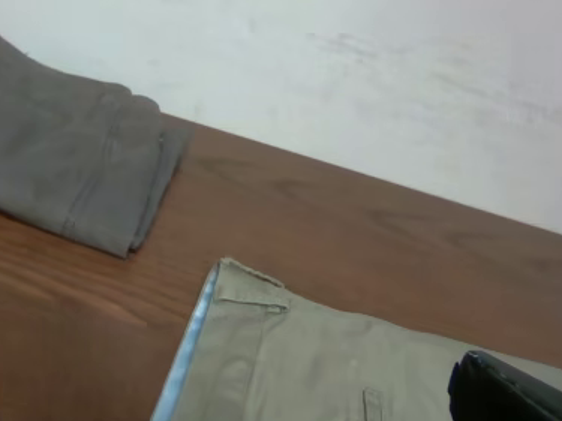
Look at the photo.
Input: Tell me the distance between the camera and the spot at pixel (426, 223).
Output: 0.578m
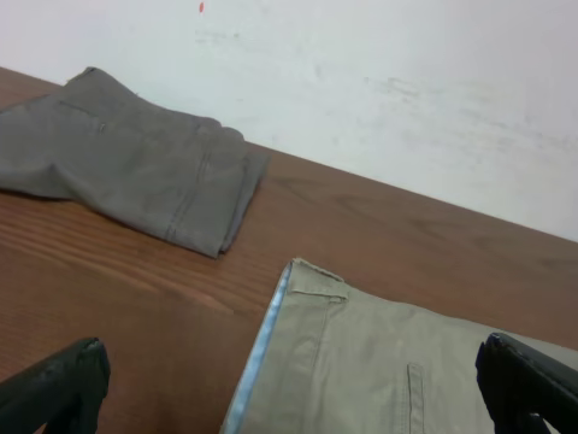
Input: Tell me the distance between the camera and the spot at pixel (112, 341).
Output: 0.270m
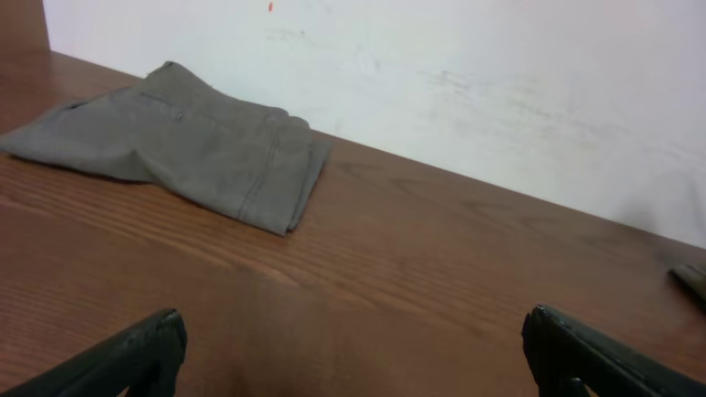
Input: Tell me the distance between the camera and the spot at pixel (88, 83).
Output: 0.529m
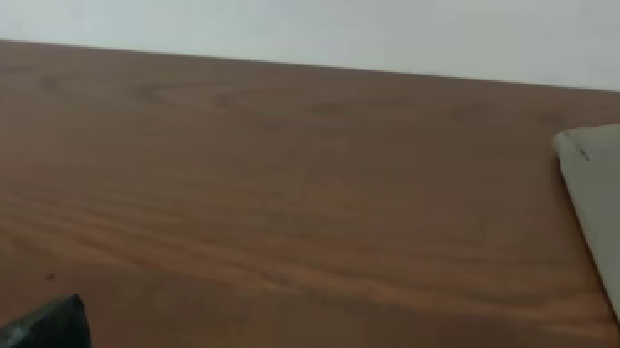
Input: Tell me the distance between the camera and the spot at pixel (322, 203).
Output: 0.412m
